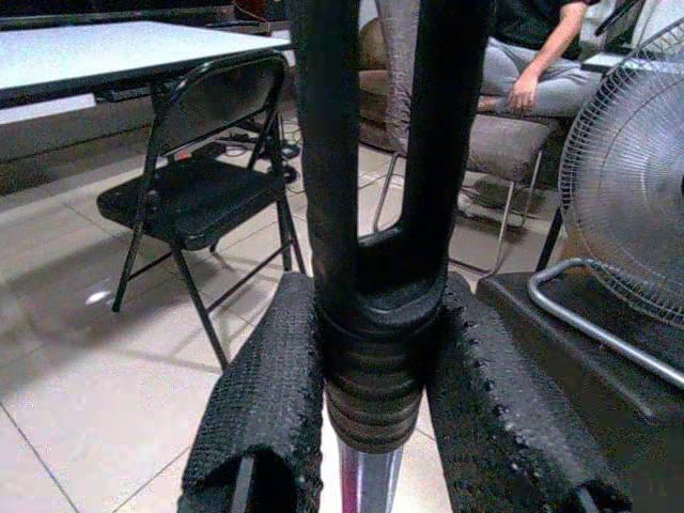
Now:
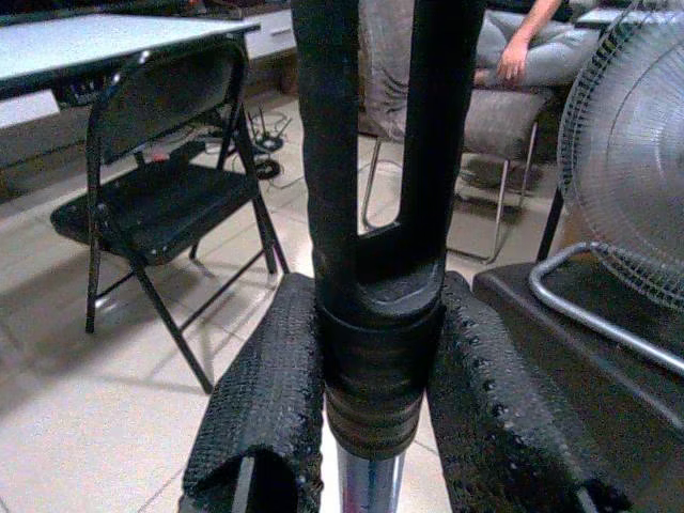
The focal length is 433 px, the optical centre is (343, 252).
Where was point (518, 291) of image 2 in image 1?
[517, 295]
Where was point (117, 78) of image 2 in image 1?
[182, 84]
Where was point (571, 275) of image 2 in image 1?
[566, 284]
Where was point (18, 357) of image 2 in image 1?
[49, 329]
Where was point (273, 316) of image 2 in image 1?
on the gripper
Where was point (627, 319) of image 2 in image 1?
[612, 325]
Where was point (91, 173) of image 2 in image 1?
[149, 163]
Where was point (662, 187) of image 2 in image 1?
[646, 210]
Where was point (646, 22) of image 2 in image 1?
[639, 70]
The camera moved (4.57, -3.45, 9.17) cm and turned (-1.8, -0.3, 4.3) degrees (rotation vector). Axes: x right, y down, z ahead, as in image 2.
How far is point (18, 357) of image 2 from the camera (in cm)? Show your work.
Same point in image 1: (49, 329)
Lens distortion: small
With the camera's turn undone = (49, 329) rotated by (1.8, 0.3, -4.3) degrees = (60, 336)
Disparity in x = 60 - 18 = 42 px
Pixels from centre = 60 - 343 = -283 px
Depth = (focal length × move right - pixels from centre × move ahead) / disparity = (433 × 4.57 - (-283) × 9.17) / 42 = (1978.81 - (-2595.11)) / 42 = 4573.92 / 42 = 108.9 cm
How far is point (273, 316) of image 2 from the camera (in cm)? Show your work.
Same point in image 1: it moves with the camera, so can't triangulate
Depth ≈ 7.7 cm
